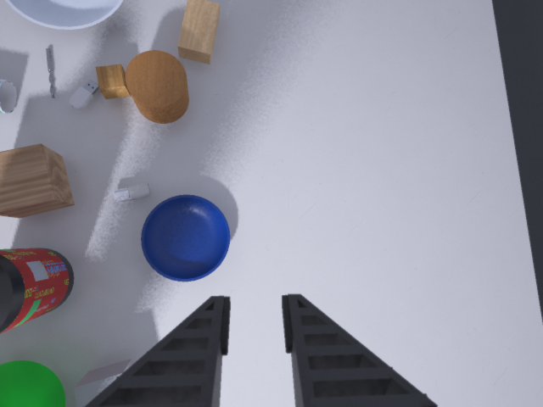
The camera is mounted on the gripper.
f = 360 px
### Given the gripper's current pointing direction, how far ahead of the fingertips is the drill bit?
Estimated 0.322 meters.

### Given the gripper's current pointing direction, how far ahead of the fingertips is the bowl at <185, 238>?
Estimated 0.218 meters.

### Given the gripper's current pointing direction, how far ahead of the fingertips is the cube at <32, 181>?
Estimated 0.201 meters.

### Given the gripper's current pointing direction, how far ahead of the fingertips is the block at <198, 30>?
Estimated 0.355 meters.

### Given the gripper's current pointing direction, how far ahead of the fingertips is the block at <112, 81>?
Estimated 0.301 meters.

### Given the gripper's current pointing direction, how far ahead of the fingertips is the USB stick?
Estimated 0.304 meters.

